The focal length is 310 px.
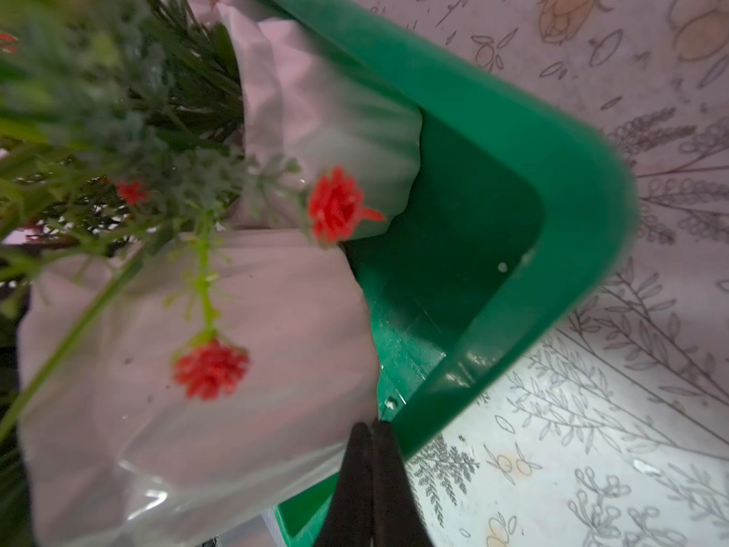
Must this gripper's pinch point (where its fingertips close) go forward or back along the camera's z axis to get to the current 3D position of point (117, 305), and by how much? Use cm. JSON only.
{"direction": "back", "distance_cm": 2.2}

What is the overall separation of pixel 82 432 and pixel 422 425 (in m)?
0.080

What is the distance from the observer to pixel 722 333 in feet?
0.265

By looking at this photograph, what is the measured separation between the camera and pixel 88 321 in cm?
6.9

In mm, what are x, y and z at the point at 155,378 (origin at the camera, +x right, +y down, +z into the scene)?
(-47, 22, 70)

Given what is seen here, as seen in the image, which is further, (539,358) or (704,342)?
(539,358)

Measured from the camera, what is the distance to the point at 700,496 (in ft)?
0.291

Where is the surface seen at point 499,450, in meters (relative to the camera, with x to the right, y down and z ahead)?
(0.062, 0.075, 0.140)

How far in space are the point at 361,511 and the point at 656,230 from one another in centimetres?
10.7

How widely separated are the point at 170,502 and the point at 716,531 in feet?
0.482

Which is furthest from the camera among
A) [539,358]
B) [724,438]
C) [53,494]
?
[539,358]

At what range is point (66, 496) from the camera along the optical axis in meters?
0.063

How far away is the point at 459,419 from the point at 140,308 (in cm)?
14.3

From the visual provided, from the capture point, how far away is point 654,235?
89 millimetres

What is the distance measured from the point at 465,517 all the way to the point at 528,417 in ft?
0.239

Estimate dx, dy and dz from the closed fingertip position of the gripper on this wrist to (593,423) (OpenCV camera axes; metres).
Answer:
(0.079, 0.001, 0.012)

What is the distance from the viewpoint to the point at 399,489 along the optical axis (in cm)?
6.9

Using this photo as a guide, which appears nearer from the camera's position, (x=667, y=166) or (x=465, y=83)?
(x=465, y=83)

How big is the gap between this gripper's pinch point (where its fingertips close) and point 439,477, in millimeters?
101

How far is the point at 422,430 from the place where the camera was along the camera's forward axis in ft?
0.293

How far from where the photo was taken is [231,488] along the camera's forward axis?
0.075 metres

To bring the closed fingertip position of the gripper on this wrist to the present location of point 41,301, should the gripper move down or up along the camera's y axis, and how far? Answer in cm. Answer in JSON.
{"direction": "up", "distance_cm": 4.3}

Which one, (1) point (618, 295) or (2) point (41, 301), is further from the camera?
(1) point (618, 295)

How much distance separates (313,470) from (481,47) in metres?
0.155

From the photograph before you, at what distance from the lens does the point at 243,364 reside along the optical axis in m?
0.075

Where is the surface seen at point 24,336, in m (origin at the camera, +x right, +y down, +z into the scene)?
(-0.070, 0.012, 0.065)

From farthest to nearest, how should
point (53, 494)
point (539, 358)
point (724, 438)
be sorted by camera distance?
point (539, 358), point (724, 438), point (53, 494)
